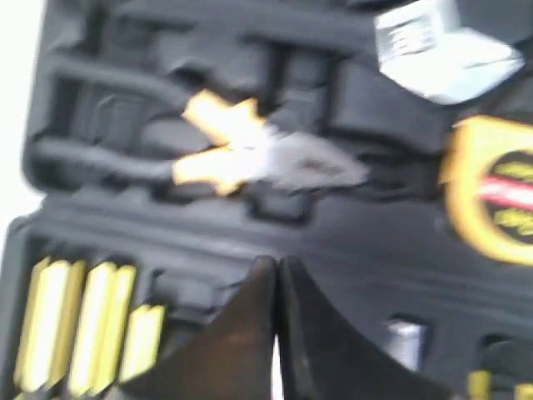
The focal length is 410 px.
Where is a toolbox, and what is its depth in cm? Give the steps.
Pixel: (151, 252)
Edges: (45, 199), (516, 199)
Span in pixels = 516 - 45 = 471 px
True span: about 21.1 cm
Distance from the camera = focal length * true span / span in pixels = 410 * 21.1 / 471 = 18.4 cm
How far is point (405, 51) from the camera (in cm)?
18.5
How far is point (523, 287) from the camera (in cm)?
17.2
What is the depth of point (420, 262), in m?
0.177
